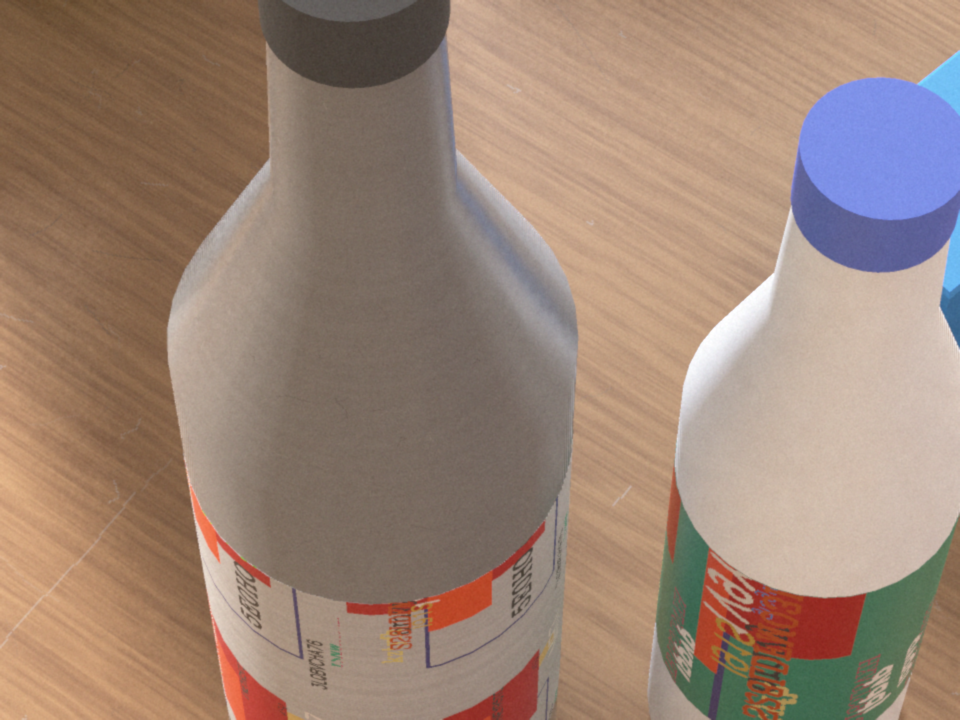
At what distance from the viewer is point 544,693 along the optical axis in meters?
0.658

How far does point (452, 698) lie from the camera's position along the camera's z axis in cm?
61.5

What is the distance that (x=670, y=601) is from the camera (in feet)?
2.166

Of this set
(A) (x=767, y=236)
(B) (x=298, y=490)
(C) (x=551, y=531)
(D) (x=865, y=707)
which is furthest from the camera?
(A) (x=767, y=236)

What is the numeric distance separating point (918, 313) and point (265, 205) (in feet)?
0.403

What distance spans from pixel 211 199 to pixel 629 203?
11.0 cm

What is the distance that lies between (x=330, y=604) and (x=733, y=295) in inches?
9.36

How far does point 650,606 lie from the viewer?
2.419 feet

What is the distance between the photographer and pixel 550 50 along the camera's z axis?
82.2cm

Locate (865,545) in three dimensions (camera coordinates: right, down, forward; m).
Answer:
(0.075, 0.036, 0.592)

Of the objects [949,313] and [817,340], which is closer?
[817,340]

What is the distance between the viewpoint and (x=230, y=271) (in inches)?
20.86

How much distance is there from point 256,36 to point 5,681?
0.199 metres

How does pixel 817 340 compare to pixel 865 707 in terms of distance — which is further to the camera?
pixel 865 707

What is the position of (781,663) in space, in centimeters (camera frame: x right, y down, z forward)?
(6.4, 6.4, 64.0)

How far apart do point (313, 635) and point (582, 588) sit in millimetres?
162

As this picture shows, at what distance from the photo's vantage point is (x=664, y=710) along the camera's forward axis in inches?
27.66

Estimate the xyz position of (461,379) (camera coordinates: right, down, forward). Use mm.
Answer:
(-3, 3, 529)

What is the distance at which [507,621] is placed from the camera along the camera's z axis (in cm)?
60.0

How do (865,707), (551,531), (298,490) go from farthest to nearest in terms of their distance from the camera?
1. (865,707)
2. (551,531)
3. (298,490)

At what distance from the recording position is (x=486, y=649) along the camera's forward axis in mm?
604

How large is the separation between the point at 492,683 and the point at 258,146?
9.11 inches
